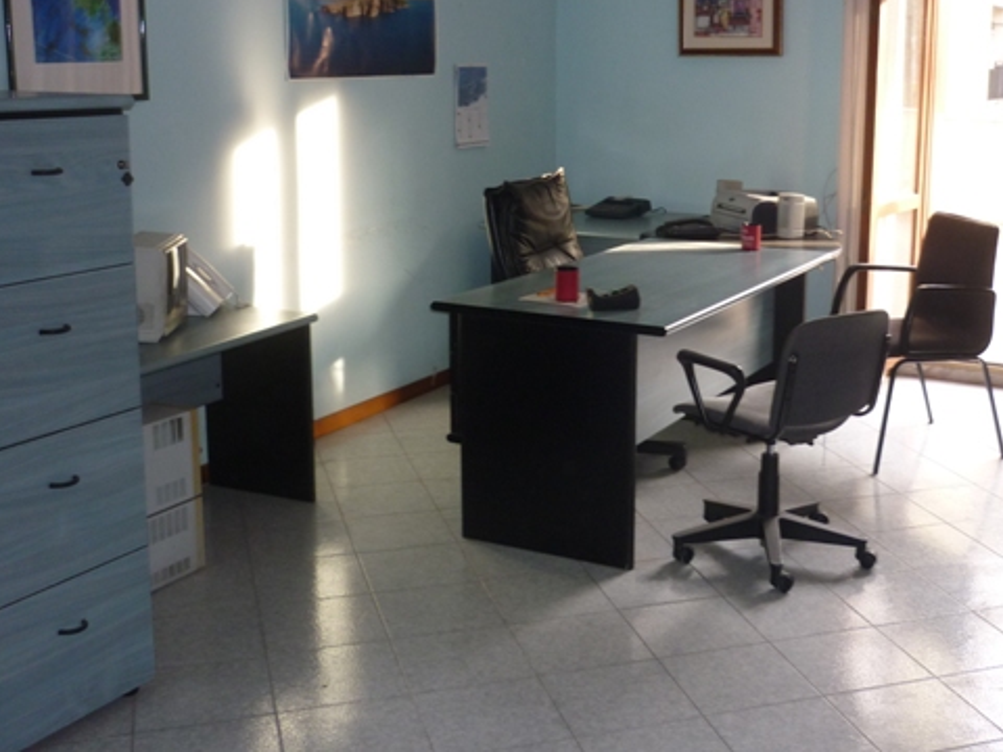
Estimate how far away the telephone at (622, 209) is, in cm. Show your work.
Edges: (586, 208), (651, 208)
Real span across the line of sight ≈ 30.5 cm
Span in pixels = 651 - 586 = 65 px
Focal length ≈ 1270 px
Depth = focal length · real span / span in pixels = 1270 · 30.5 / 65 = 595.9 cm
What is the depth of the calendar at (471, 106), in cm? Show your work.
Edges: (470, 65), (472, 147)
Real span across the line of sight ≈ 36.3 cm
Span in pixels = √((472 - 470)² + (147 - 65)²) = 82 px
Depth = focal length · real span / span in pixels = 1270 · 36.3 / 82 = 562.2 cm
